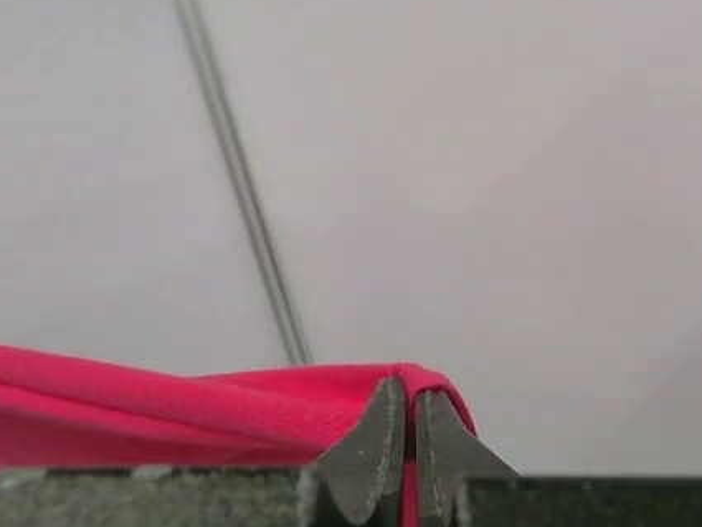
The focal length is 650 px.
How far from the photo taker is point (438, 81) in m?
0.745

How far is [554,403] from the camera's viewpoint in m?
0.863

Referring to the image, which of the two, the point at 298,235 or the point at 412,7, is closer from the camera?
the point at 412,7

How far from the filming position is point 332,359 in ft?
3.844

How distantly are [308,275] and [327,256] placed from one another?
73 mm

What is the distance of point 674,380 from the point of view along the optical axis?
71.7 cm

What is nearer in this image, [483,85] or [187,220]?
[483,85]

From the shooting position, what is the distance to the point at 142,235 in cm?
95.2

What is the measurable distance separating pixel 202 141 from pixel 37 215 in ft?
0.862

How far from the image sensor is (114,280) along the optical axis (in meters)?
0.929

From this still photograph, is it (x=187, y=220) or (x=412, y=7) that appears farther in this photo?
(x=187, y=220)

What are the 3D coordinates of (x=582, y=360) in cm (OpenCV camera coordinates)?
(29.8, 12.3, 79.4)

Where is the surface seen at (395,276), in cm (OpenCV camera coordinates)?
(6.9, 1.7, 95.3)

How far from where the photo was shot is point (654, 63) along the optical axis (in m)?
0.576

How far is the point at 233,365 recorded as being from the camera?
1075 mm

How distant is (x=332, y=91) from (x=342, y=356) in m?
0.485

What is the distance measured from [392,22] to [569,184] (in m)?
0.280

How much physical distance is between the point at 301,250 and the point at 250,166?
0.158 meters

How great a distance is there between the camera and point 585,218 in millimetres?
697

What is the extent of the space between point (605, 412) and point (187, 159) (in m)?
0.700

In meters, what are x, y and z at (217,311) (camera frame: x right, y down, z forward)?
(-0.210, 0.074, 1.048)
